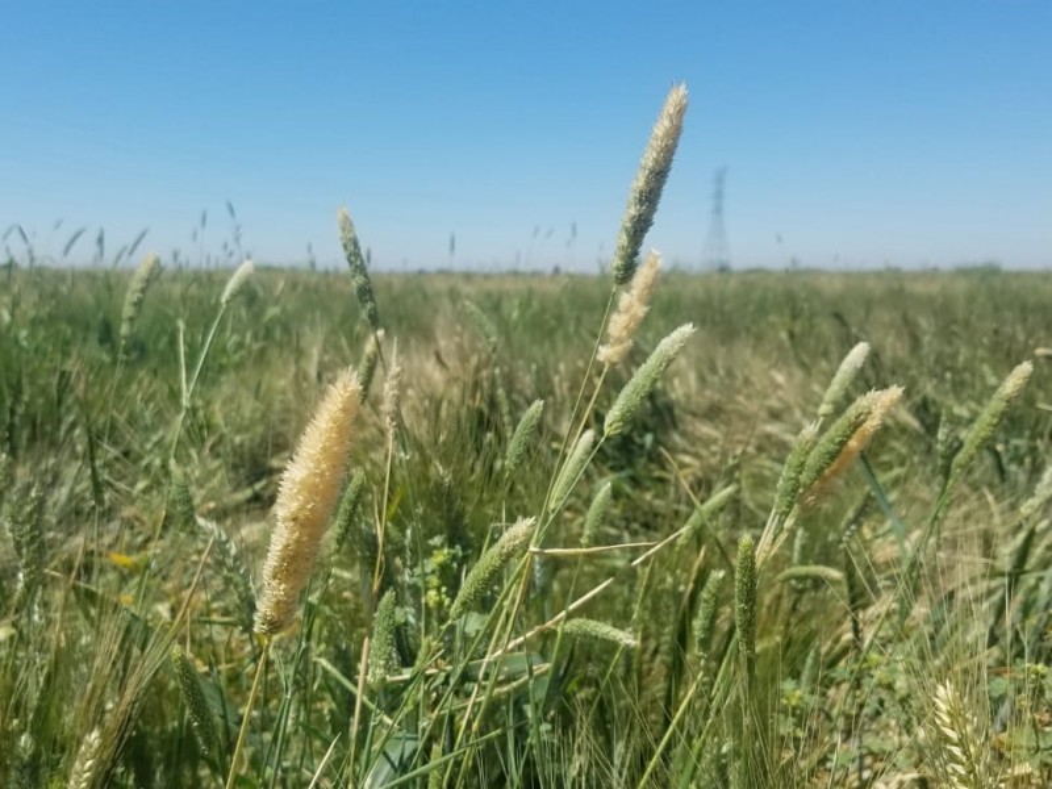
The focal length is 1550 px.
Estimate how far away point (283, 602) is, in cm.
39.0
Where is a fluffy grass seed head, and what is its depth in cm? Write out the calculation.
Pixel: (308, 502)
Opposite edges: (266, 634), (347, 371)
Apparent size = sqrt((347 - 266)^2 + (634 - 371)^2) = 275 px
Actual size ≈ 6.7 cm
Distance = focal length * actual size / apparent size = 1550 * 6.7 / 275 = 37.8 cm
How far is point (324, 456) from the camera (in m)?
0.373
